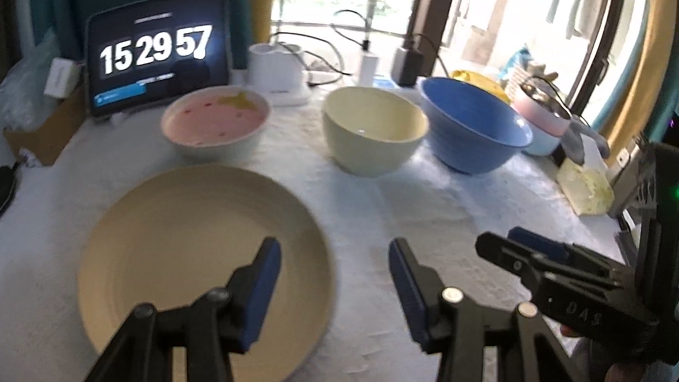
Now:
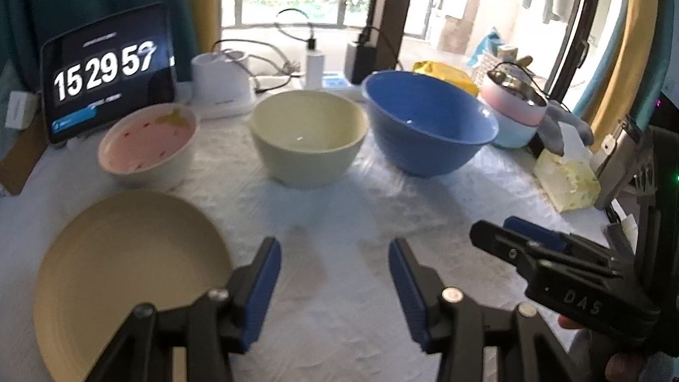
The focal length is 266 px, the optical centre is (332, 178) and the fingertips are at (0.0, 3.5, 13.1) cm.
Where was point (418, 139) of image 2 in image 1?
[470, 138]
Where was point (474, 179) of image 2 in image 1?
[507, 180]
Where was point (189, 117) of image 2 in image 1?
[257, 100]
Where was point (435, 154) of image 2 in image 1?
[481, 154]
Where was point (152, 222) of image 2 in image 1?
[224, 196]
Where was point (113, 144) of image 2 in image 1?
[175, 119]
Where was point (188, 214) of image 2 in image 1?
[268, 189]
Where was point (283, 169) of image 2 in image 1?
[348, 157]
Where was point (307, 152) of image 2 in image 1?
[380, 140]
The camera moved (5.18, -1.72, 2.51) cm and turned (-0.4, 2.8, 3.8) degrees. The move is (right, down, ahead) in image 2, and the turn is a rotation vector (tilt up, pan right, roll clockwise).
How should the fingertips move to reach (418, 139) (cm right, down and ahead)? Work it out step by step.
In image 1: (470, 138)
Lens distortion: too large to triangulate
Depth ≈ 23.4 cm
Right of the camera ≈ 8.0 cm
Down from the camera ≈ -3.6 cm
From the fingertips = (right, down, depth) - fingertips = (8.0, -3.6, 23.4) - (0.0, 3.5, 13.1) = (8.0, -7.1, 10.3) cm
Would closing now pinch that exact spot? no
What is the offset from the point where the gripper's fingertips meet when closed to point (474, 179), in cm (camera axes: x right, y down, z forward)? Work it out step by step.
In image 1: (507, 180)
Lens distortion: too large to triangulate
Depth ≈ 31.4 cm
Right of the camera ≈ 18.7 cm
Down from the camera ≈ 0.1 cm
From the fingertips = (right, down, depth) - fingertips = (18.7, 0.1, 31.4) - (0.0, 3.5, 13.1) = (18.7, -3.4, 18.3) cm
Would closing now pinch that exact spot? no
